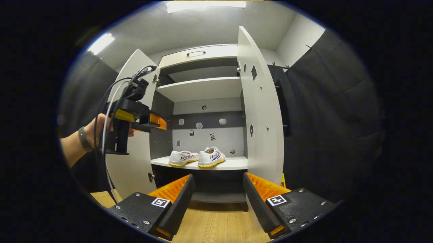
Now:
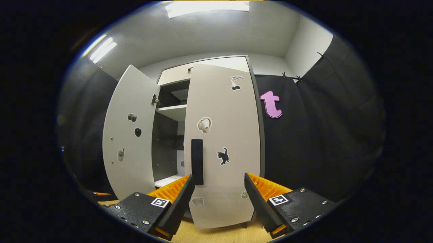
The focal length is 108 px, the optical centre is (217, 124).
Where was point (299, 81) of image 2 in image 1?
[288, 70]
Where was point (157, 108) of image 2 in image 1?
[157, 87]
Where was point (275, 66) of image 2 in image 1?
[266, 57]
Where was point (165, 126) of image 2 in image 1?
[163, 105]
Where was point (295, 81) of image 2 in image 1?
[284, 70]
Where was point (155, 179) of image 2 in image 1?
[151, 157]
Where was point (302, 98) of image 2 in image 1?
[291, 84]
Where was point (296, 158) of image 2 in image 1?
[288, 139]
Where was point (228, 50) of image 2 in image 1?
[221, 43]
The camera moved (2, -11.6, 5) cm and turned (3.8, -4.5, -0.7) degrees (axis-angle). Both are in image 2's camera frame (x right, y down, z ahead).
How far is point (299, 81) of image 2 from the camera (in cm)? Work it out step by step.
Same point in image 1: (288, 70)
Lens distortion: too large to triangulate
Estimated depth ≈ 86.2 cm
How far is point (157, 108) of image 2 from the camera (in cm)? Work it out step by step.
Same point in image 1: (157, 87)
Lens distortion: too large to triangulate
Estimated depth ≈ 52.4 cm
